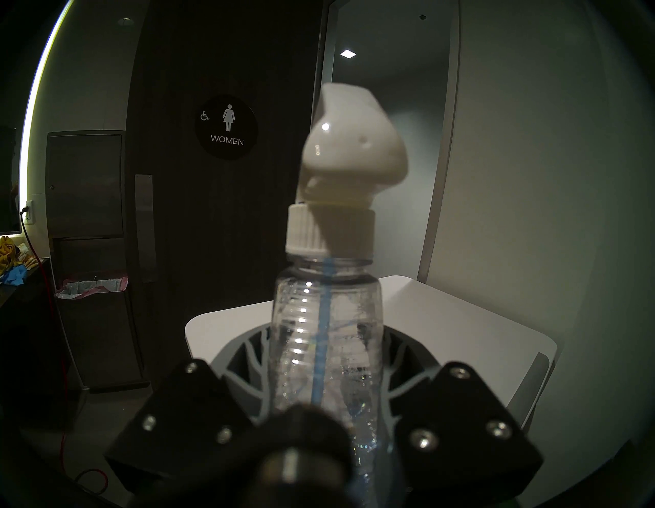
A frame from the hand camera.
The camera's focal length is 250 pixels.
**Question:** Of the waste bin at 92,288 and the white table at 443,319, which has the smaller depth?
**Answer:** I'd say the white table.

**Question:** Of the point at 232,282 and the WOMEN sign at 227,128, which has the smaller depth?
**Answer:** I'd say the WOMEN sign at 227,128.

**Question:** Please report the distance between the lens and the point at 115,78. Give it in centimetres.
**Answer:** That's 89.5 cm.

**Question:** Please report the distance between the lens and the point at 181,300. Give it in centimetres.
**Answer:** Somewhere near 122.4 cm.

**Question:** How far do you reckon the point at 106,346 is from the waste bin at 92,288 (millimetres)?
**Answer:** My estimate is 356 mm.

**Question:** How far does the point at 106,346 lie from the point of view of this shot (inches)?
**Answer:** Looks like 47.2 in.

